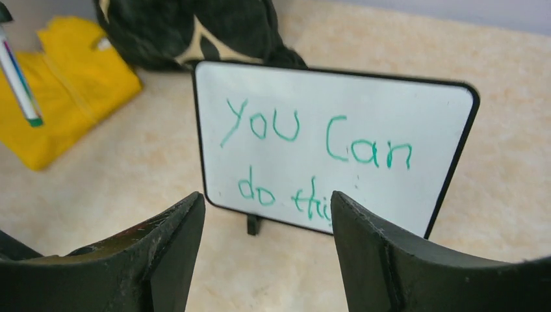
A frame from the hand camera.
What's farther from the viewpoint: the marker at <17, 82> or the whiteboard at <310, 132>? The whiteboard
